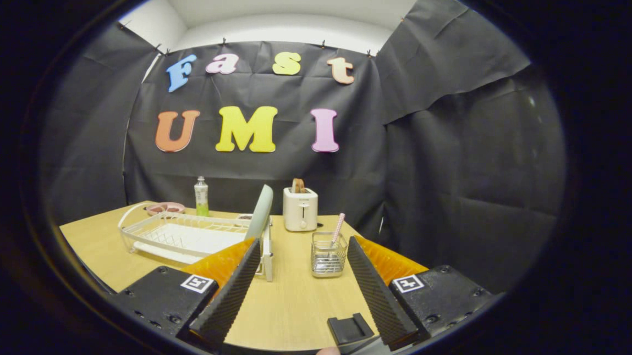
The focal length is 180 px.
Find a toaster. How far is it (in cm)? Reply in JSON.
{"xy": [300, 209], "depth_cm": 63.2}
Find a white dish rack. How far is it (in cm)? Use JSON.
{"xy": [180, 236], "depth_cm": 40.5}
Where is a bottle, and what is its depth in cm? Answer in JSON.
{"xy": [202, 195], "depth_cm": 64.6}
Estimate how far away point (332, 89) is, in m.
1.036
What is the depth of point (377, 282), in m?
0.070
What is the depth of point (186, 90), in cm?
82.9
